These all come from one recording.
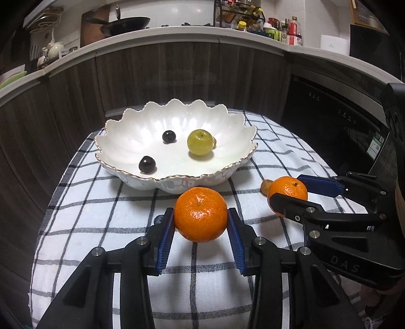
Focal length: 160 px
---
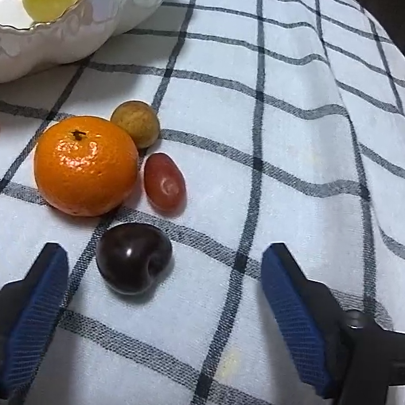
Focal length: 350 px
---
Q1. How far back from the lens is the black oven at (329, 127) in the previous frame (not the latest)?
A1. 18.0 inches

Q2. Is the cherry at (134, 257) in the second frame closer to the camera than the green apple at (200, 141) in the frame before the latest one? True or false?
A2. true

